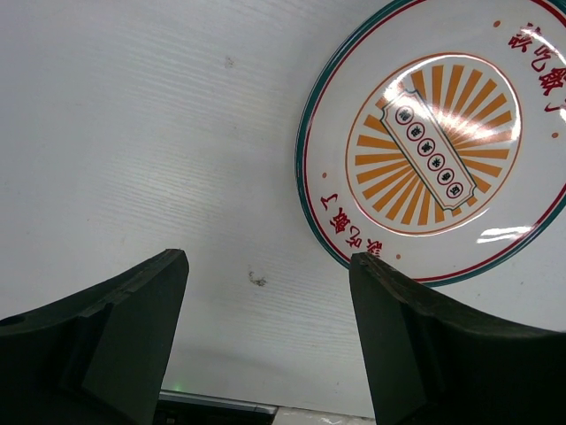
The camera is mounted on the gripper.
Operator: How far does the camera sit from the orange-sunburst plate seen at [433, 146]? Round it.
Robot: 23 cm, roughly.
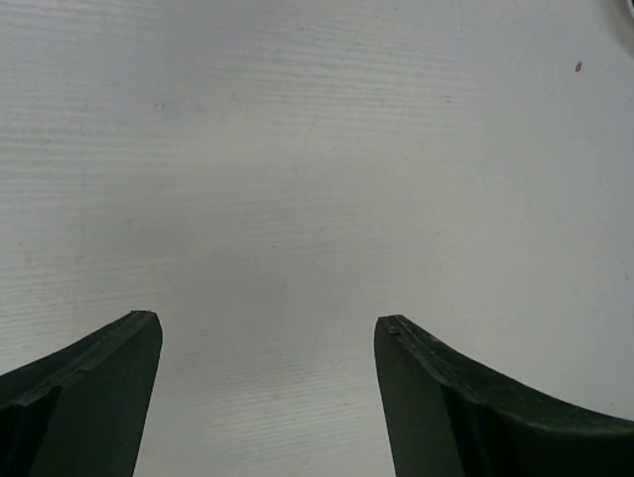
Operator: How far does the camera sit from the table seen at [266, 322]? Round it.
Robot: 28 cm, roughly.
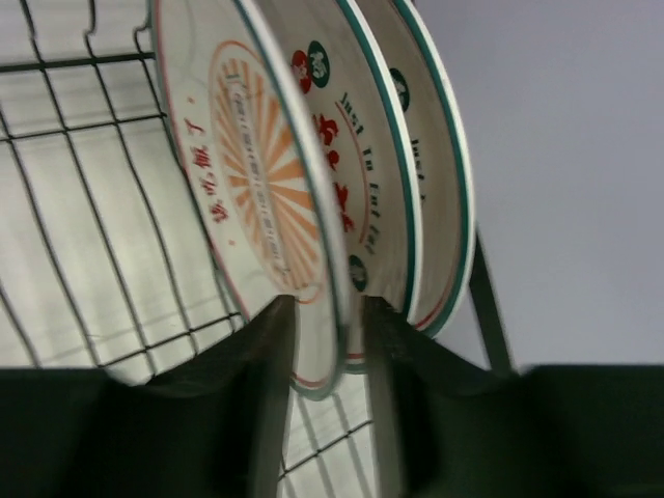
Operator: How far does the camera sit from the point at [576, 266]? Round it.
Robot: 23 cm, roughly.
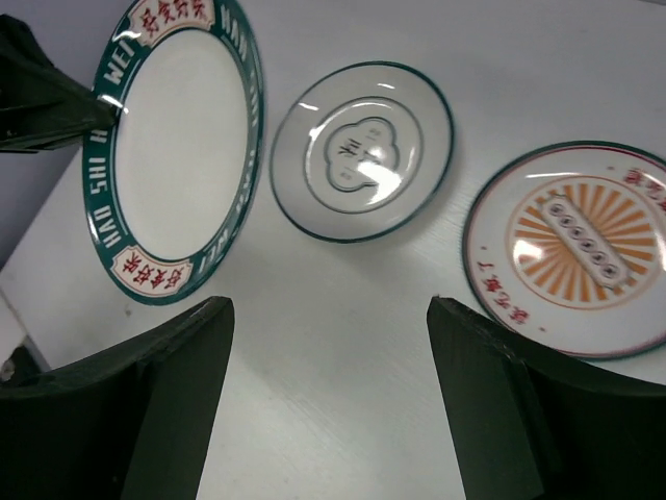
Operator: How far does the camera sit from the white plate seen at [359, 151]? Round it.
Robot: 44 cm, roughly.
